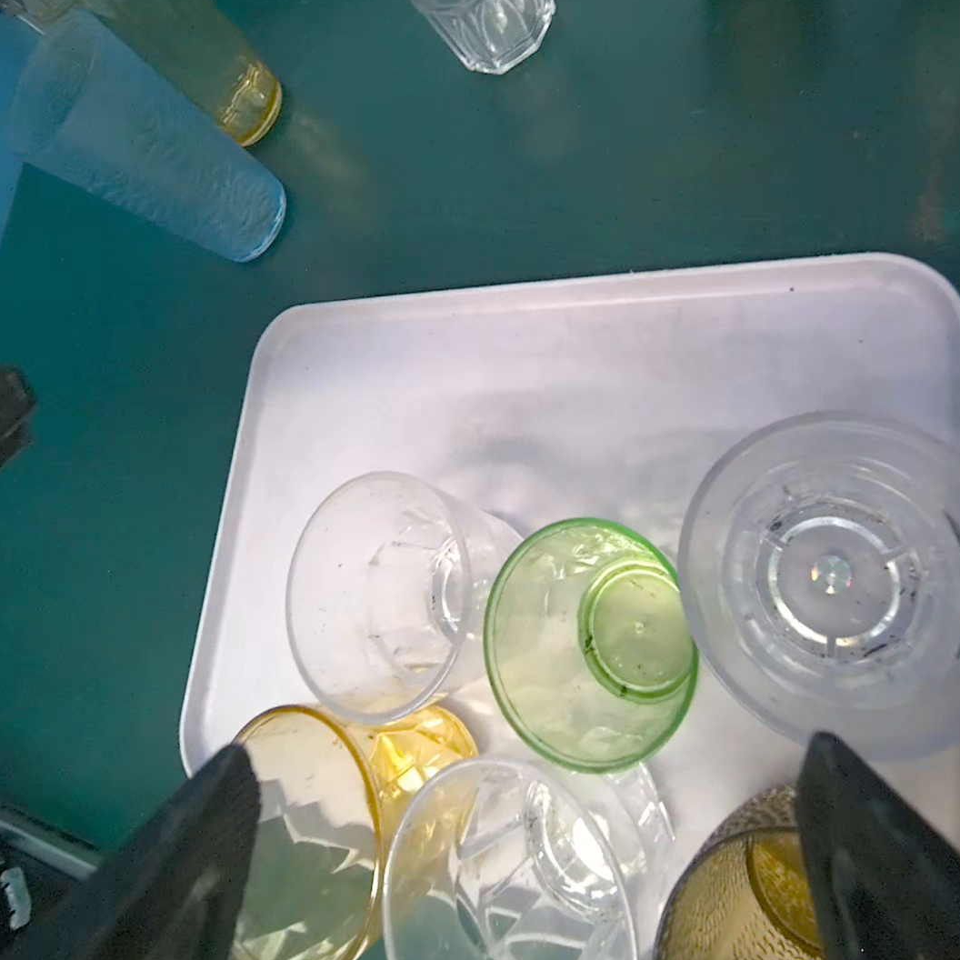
If a grasp were aimed at the exact centre of this view, on which side of the tall blue tumbler would the gripper close, right or left?

Right

If the image is split into two equal columns numbered 0 and 1 from the left, which holds the tall blue tumbler, column 1 or column 0?

Column 0

